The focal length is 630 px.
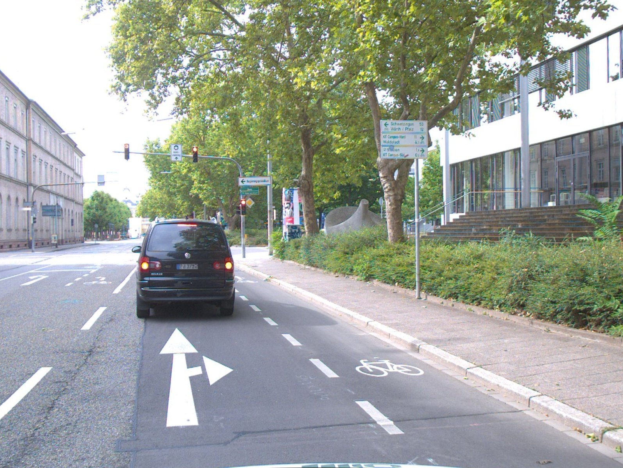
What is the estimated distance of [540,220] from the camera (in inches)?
889

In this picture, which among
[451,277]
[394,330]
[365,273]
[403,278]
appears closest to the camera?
[394,330]

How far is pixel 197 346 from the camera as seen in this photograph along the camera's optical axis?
27.8 ft

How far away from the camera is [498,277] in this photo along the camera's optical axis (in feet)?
35.0

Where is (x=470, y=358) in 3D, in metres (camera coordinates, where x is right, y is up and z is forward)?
(1.86, -1.38, 7.34)

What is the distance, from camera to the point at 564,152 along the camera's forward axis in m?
29.9

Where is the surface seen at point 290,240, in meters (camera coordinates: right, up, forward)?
(-1.10, -0.30, 32.43)

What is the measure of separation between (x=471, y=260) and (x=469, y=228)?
13.7m

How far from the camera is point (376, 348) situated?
849cm

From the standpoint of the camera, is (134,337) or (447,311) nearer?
(134,337)

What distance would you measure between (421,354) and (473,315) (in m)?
2.60

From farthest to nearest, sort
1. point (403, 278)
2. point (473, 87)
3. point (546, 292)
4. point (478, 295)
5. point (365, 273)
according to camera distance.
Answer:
point (473, 87) → point (365, 273) → point (403, 278) → point (478, 295) → point (546, 292)

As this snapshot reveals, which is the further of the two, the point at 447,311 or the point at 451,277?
the point at 451,277

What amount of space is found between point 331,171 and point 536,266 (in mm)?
18630

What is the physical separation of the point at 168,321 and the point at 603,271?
697cm

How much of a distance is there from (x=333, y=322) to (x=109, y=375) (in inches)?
193

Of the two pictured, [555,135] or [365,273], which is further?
[555,135]

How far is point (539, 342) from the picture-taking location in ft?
26.1

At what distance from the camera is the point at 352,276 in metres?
18.1

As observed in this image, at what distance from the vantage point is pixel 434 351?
25.9 ft

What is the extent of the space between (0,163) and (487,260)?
47.1 meters

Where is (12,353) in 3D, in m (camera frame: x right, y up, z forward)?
(-3.83, -1.45, 8.10)

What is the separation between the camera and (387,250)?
638 inches
